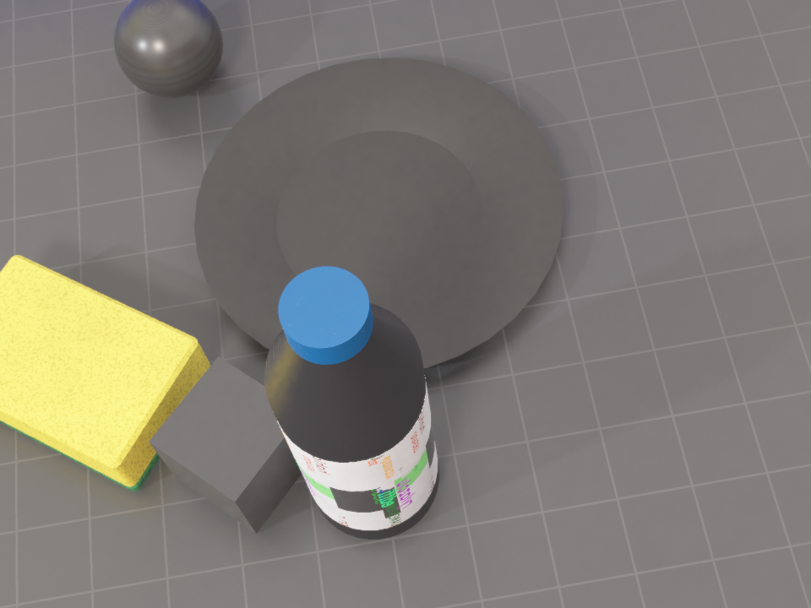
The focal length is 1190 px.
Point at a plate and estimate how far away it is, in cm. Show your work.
Pixel: (383, 200)
Edge pixels: (200, 187), (560, 230)
Size in the image = sqrt((560 - 200)**2 + (230 - 187)**2) = 363 px
Physical size ~ 18.3 cm
Distance = focal length * physical size / size in the image = 1190 * 18.3 / 363 = 60.0 cm
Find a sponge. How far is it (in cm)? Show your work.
Pixel: (89, 371)
Edge pixels: (40, 442), (115, 300)
Size in the image = sqrt((115 - 40)**2 + (442 - 300)**2) = 161 px
Physical size ~ 7.3 cm
Distance = focal length * physical size / size in the image = 1190 * 7.3 / 161 = 54.0 cm
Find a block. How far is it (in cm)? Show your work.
Pixel: (229, 446)
Edge pixels: (180, 402), (292, 486)
Size in the image = sqrt((292 - 180)**2 + (486 - 402)**2) = 140 px
Physical size ~ 6.5 cm
Distance = focal length * physical size / size in the image = 1190 * 6.5 / 140 = 55.2 cm
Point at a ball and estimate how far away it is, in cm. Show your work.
Pixel: (168, 46)
Edge pixels: (115, 48), (222, 48)
Size in the image = 222 - 115 = 107 px
Physical size ~ 5.5 cm
Distance = focal length * physical size / size in the image = 1190 * 5.5 / 107 = 61.2 cm
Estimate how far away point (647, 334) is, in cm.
56.4
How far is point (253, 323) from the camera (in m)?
0.567
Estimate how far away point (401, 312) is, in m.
0.572
